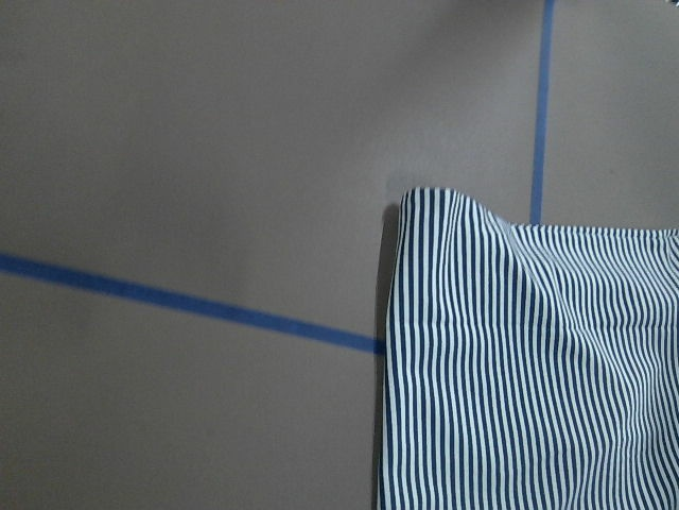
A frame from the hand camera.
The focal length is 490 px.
> So how far away from us is the point at (384, 154) in this picture?
(A) 33.9 cm (B) 20.8 cm (C) 90.0 cm (D) 55.2 cm
(A) 33.9 cm
> So how far away from us is the point at (485, 285) in this picture?
(A) 33.5 cm (B) 73.1 cm (C) 159.6 cm
(A) 33.5 cm
> So how far away from us is the point at (525, 273) in this picture?
(A) 16.0 cm (B) 23.3 cm (C) 33.8 cm (D) 11.0 cm
(C) 33.8 cm
> So how far away from us is the point at (281, 221) in this picture?
(A) 30.5 cm (B) 58.3 cm
(A) 30.5 cm
> So how far away from us is the point at (407, 74) in this picture?
(A) 35.9 cm (B) 61.4 cm
(A) 35.9 cm
> So how far away from us is the point at (321, 239) in this picture?
(A) 44.0 cm (B) 31.1 cm
(B) 31.1 cm
